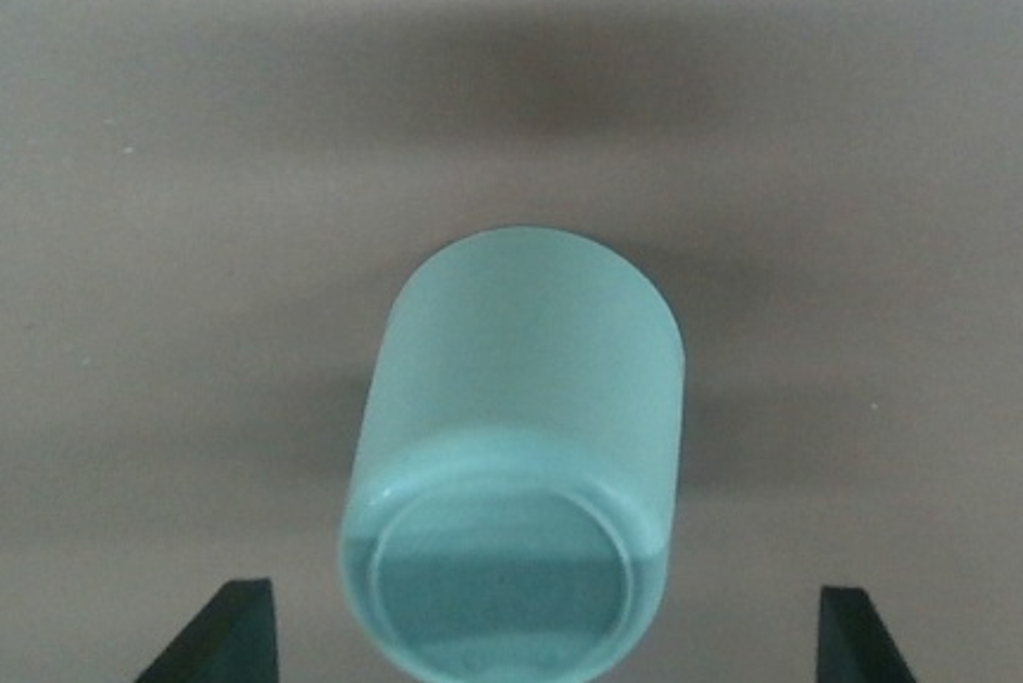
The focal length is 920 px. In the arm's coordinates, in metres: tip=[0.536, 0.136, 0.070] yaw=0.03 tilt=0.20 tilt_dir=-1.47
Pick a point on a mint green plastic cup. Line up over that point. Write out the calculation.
Mint green plastic cup: pixel (507, 519)
Spot straight below the gripper: (556, 607)
Gap right in the image ≈ -0.007 m
Gap up in the image ≈ 0.023 m
Image right, in the arm's axes = (cos(yaw), sin(yaw)) = (cos(0.03), sin(0.03)) = (1.000, 0.030)
Image up, in the arm's axes = (-sin(yaw), cos(yaw)) = (-0.030, 1.000)
Move = gap right · image right + gap up · image up = -0.007 · (1.000, 0.030) + 0.023 · (-0.030, 1.000) = (-0.008, 0.023) m
New position = tip + move = (0.536, 0.136) + (-0.008, 0.023) = (0.528, 0.159) m
Length of the move = √((-0.008)² + 0.023²) = 0.024 m
Lined up to begin with (within 0.02 m)? 0.024 ≥ 0.02, so no
